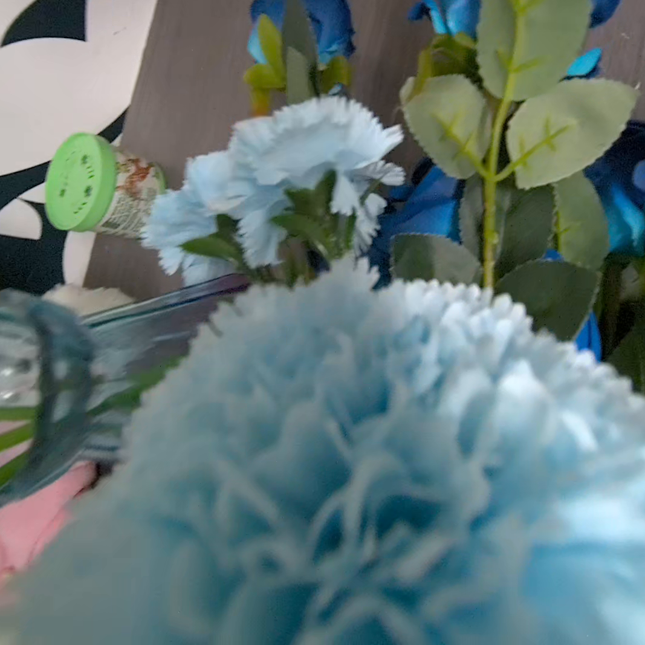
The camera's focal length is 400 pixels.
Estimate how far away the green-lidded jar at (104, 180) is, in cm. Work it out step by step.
True size ≈ 6.2 cm
Edges: (79, 231), (121, 150)
Size in pixels = √((121 - 79)² + (231 - 150)²) = 91 px
Depth = focal length · true size / size in pixels = 400 · 6.2 / 91 = 27.3 cm
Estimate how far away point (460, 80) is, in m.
0.129
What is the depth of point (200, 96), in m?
0.321
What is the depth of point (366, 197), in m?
0.150
